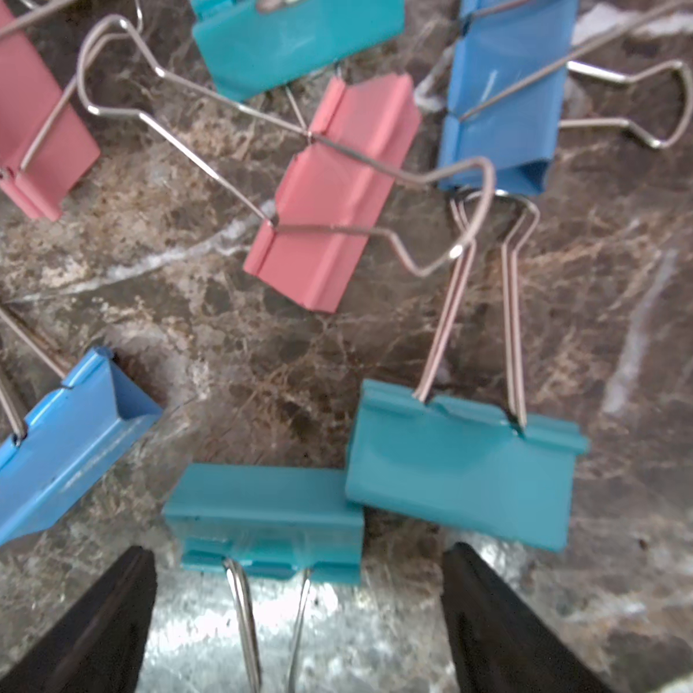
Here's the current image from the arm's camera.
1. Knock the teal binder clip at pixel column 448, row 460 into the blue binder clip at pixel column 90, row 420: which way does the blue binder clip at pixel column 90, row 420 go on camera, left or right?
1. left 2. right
1
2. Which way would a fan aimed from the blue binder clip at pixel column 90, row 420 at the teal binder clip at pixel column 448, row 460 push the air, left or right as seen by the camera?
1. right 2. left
1
